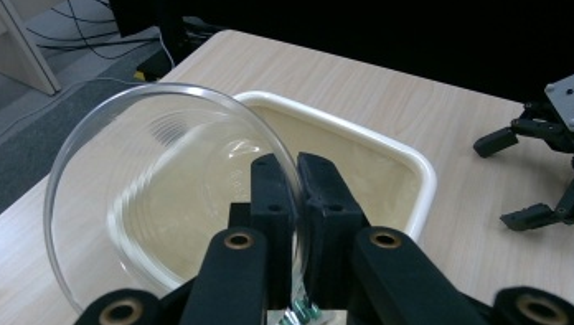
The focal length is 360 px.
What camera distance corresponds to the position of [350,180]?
0.936 ft

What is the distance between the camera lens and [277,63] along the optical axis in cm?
55.6

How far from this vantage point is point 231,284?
0.198 feet

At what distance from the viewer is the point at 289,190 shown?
0.307ft

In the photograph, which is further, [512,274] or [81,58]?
[81,58]

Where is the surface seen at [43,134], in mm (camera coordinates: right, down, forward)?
(-987, -114, 1378)

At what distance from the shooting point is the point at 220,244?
7.0cm

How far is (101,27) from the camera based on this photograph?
191.8 cm

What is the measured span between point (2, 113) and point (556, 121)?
73.81 inches

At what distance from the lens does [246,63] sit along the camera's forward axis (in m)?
0.558

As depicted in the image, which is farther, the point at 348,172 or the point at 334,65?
the point at 334,65

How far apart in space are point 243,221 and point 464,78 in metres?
0.987

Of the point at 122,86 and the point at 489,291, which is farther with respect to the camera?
the point at 122,86

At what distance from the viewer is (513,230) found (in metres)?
0.358

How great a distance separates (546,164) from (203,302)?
1.575 ft

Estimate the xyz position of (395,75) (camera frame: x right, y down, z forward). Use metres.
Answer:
(0.157, -0.128, 0.533)

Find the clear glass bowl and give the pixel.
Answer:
[150,185]

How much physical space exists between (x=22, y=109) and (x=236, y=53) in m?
1.405
